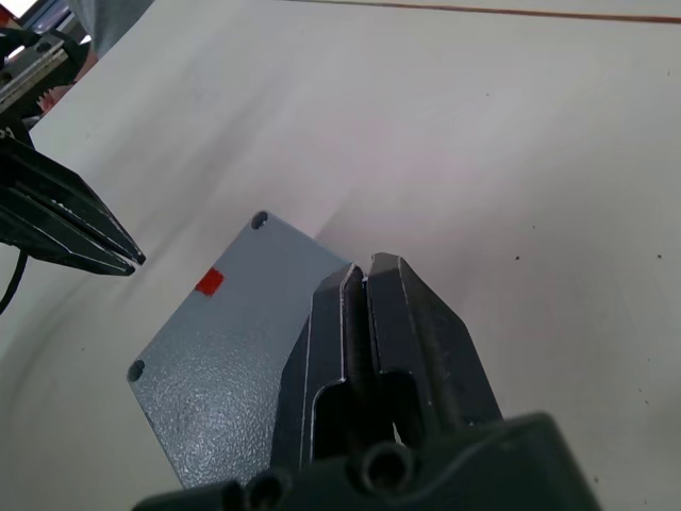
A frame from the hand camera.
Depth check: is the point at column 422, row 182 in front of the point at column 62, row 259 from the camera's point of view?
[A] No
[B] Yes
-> [A] No
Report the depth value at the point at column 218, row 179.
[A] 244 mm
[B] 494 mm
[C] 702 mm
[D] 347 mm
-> [A] 244 mm
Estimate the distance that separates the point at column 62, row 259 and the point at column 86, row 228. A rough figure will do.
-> 13 mm
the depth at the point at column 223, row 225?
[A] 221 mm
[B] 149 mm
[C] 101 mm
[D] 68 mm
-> [A] 221 mm
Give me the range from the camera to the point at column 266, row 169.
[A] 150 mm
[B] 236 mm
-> [B] 236 mm
